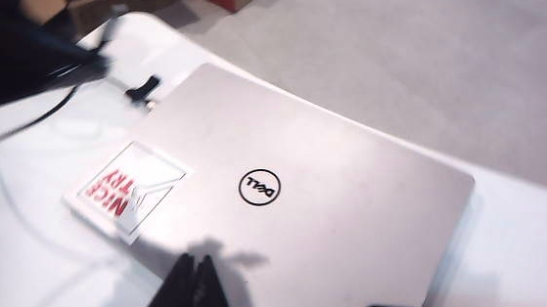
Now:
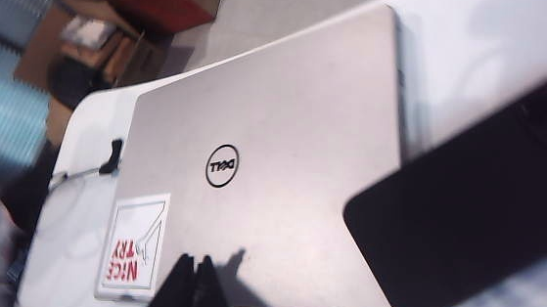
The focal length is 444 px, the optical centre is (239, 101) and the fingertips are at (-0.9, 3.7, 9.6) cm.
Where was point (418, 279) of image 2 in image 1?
out of view
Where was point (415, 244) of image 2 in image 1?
out of view
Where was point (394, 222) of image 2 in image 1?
out of view
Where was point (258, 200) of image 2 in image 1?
[281, 242]
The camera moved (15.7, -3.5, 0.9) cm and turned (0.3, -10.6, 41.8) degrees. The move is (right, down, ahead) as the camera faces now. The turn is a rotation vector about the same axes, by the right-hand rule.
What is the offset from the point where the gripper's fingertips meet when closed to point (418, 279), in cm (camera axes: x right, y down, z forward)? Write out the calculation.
Match in image 1: out of view, so can't triangulate
Depth by eye ≈ 24.8 cm
Right of the camera = (x − centre x) × depth ÷ focal length = (418 − 239) × 24.8 ÷ 444 = 10.0 cm
Down from the camera = (y − centre y) × depth ÷ focal length = (279 − 101) × 24.8 ÷ 444 = 9.9 cm
From the fingertips = (right, down, depth) − fingertips = (10.0, 9.9, 24.8) − (-0.9, 3.7, 9.6) = (10.9, 6.2, 15.2) cm
If I closed now, would that point be between the fingertips? no
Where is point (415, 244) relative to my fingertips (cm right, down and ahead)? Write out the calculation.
Match in image 1: out of view, so can't triangulate
Depth by eye ≈ 25.7 cm
Right of the camera = (x − centre x) × depth ÷ focal length = (415 − 239) × 25.7 ÷ 444 = 10.2 cm
Down from the camera = (y − centre y) × depth ÷ focal length = (244 − 101) × 25.7 ÷ 444 = 8.3 cm
From the fingertips = (right, down, depth) − fingertips = (10.2, 8.3, 25.7) − (-0.9, 3.7, 9.6) = (11.1, 4.6, 16.1) cm
If I closed now, would that point be between the fingertips? no
